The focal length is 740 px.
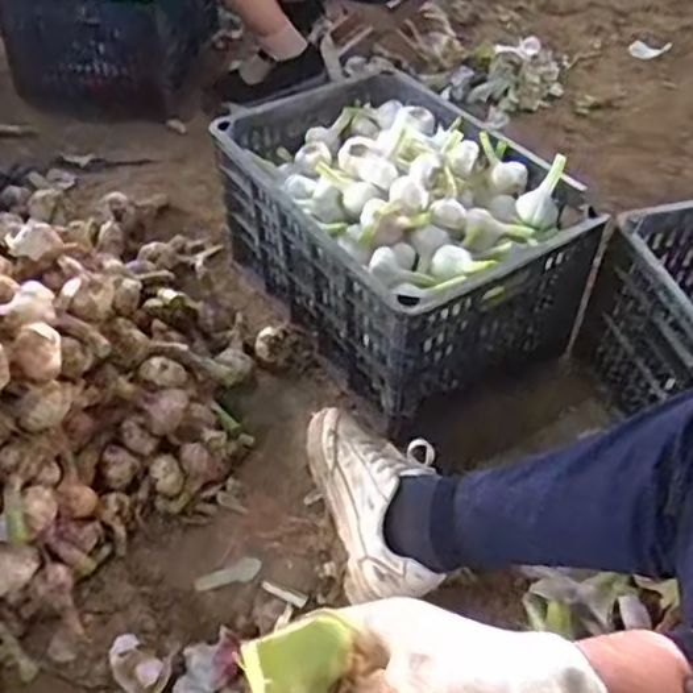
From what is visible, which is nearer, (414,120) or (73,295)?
(73,295)

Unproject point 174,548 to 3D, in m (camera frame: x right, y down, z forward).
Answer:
(-0.189, 0.222, 0.812)

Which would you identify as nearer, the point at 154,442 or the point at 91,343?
the point at 91,343

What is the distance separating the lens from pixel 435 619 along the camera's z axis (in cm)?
30.9

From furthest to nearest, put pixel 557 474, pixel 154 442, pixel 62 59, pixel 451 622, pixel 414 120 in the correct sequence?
pixel 62 59 > pixel 414 120 > pixel 154 442 > pixel 557 474 > pixel 451 622

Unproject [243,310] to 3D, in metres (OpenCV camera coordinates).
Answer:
(-0.149, -0.052, 1.065)

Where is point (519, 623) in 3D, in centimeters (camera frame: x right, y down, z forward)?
(17.5, 28.0, 74.5)

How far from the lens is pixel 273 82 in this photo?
4.989 feet

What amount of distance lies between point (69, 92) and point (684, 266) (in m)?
1.150

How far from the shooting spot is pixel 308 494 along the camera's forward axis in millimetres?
853

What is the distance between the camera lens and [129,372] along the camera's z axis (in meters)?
0.836

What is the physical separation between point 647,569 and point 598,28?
1621 millimetres

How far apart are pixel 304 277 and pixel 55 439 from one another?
35.0cm

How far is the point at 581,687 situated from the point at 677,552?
1.051 feet

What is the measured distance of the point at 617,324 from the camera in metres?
0.914

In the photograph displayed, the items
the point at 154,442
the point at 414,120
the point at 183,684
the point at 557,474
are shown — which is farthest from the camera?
the point at 414,120

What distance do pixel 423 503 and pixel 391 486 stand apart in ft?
0.133

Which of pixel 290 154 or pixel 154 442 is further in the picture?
pixel 290 154

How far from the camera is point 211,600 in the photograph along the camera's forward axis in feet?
2.528

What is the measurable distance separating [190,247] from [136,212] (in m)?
0.095

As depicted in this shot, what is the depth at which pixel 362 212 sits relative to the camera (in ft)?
2.815

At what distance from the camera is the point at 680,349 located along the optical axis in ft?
2.551

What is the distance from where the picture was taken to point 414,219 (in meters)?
0.846
